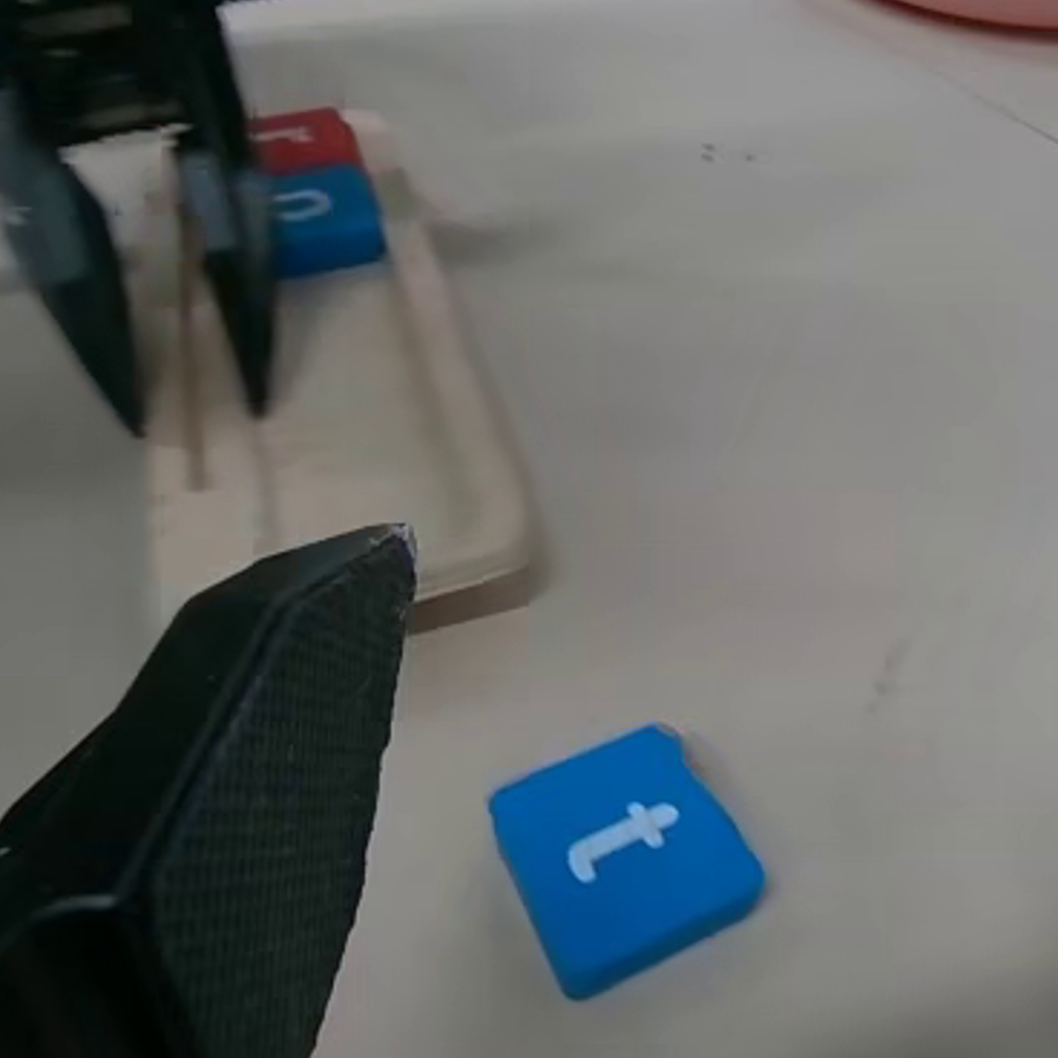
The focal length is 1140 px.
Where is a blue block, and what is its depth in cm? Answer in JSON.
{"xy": [633, 863], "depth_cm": 15.2}
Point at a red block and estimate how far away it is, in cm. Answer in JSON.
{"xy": [300, 142], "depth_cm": 27.8}
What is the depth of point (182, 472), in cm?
20.9
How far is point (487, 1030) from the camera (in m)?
0.140
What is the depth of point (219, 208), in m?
0.226
